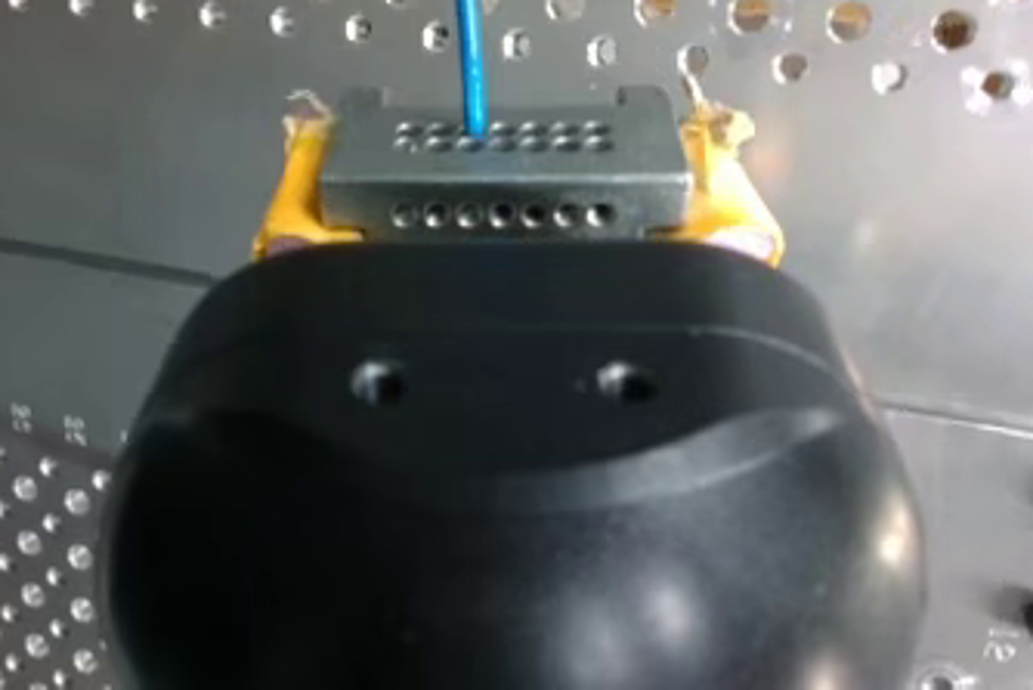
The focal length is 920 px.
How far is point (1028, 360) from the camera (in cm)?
19.9
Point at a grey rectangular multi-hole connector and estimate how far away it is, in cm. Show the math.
Position in the image: (573, 171)
Edge pixels: (325, 166), (684, 162)
Size in the image = sqrt((684 - 325)^2 + (166 - 162)^2) = 359 px
Physical size ≈ 4.6 cm
Depth = focal length * physical size / size in the image = 920 * 4.6 / 359 = 11.8 cm
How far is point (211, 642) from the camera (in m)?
0.072
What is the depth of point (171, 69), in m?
0.243
